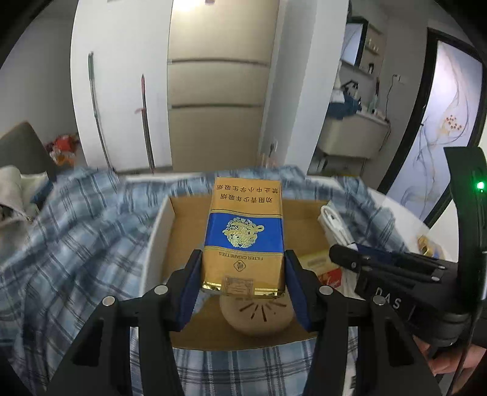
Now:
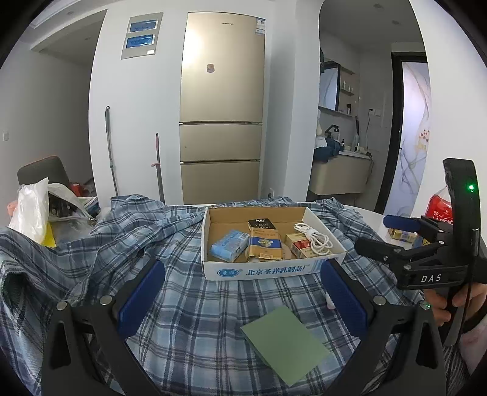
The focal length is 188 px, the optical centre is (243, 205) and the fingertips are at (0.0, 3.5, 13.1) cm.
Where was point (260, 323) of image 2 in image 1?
out of view
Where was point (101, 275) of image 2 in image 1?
[34, 318]
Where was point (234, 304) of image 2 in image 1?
[196, 391]
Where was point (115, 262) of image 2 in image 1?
[45, 298]
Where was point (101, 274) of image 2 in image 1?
[35, 318]
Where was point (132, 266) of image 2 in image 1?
[68, 300]
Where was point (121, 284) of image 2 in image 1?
[57, 332]
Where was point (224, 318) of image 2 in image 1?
out of view
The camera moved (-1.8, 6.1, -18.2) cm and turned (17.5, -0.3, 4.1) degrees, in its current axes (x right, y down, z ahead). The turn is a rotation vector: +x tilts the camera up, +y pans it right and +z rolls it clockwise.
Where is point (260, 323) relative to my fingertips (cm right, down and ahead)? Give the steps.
Match in image 1: out of view, so can't triangulate
Depth ≈ 19.5 cm
Right of the camera ≈ 2.1 cm
Down from the camera ≈ 14.3 cm
Offset = (right, down, depth) - fingertips = (2.1, 14.3, 19.5) - (0.0, 3.5, 13.1) = (2.1, 10.8, 6.4) cm
Would the fingertips close on that exact spot? no
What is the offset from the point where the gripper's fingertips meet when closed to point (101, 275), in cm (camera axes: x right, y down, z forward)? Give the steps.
Match in image 1: (34, 318)
Lens distortion: too large to triangulate
Depth ≈ 21.3 cm
Right of the camera ≈ -22.1 cm
Down from the camera ≈ 10.8 cm
Offset = (right, down, depth) - fingertips = (-22.1, 10.8, 21.3) - (0.0, 3.5, 13.1) = (-22.1, 7.3, 8.2) cm
Would the fingertips close on that exact spot? no
